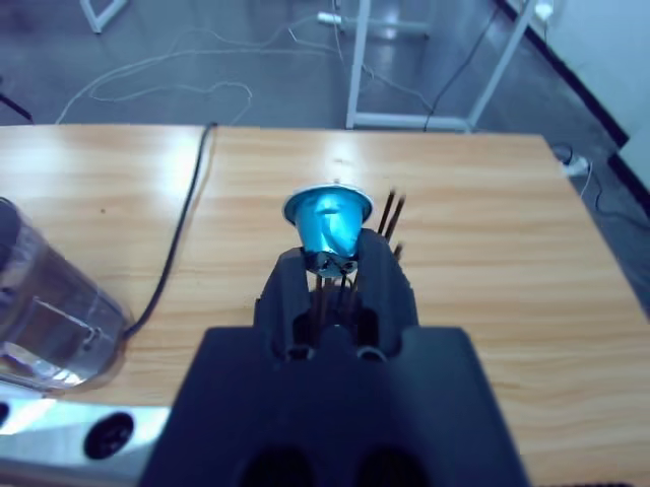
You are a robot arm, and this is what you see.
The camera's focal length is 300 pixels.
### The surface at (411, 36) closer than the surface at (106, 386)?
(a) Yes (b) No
b

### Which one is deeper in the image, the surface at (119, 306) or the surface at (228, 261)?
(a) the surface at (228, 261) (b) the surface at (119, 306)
a

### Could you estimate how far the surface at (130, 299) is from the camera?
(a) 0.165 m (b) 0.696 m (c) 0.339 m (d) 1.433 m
c

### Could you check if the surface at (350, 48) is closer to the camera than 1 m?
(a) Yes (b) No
b

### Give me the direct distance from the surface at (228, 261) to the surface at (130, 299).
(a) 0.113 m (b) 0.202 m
a

